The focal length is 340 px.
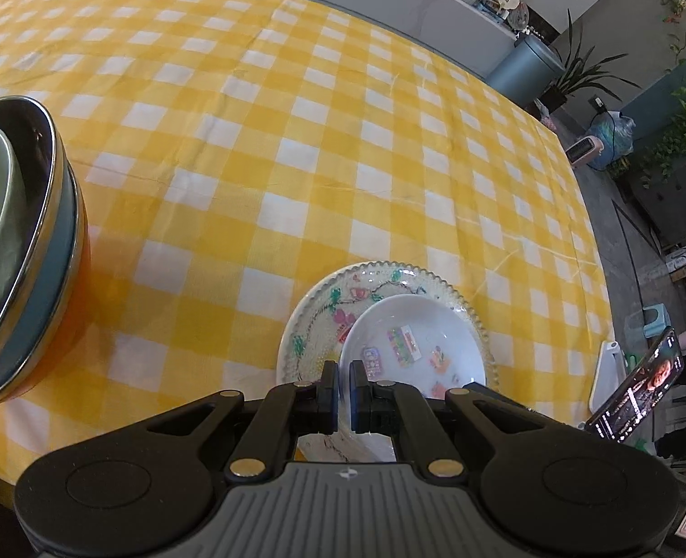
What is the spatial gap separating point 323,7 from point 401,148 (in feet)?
0.928

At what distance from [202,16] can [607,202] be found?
2.343 metres

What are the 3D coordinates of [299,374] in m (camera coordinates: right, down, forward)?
(-0.023, 0.050, 0.173)

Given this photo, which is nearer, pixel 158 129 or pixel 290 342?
pixel 290 342

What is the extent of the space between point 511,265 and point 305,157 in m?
0.212

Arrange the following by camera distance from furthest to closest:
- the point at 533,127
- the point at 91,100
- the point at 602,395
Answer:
the point at 533,127 → the point at 602,395 → the point at 91,100

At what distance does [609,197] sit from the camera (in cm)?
172.3

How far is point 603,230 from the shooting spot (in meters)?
1.440

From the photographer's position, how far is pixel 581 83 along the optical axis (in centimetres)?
131.0

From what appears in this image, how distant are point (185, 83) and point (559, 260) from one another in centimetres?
42.9

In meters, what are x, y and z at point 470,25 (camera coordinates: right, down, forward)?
(0.589, -1.198, 1.172)

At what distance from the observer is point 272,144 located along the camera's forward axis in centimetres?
23.5

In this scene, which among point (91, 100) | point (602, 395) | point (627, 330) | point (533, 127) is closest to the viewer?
point (91, 100)

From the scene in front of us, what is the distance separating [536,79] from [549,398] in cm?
154.2

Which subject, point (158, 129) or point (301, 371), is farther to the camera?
point (158, 129)

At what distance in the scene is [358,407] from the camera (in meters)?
0.103

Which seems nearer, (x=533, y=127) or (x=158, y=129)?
(x=158, y=129)

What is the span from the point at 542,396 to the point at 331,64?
15.21 inches

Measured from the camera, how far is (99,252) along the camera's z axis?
0.160 m

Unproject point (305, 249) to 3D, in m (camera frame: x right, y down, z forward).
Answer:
(-0.024, -0.019, 0.215)

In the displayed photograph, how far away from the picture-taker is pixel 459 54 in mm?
1336

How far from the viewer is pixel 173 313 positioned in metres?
0.168

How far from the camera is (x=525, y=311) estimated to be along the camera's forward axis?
283 millimetres
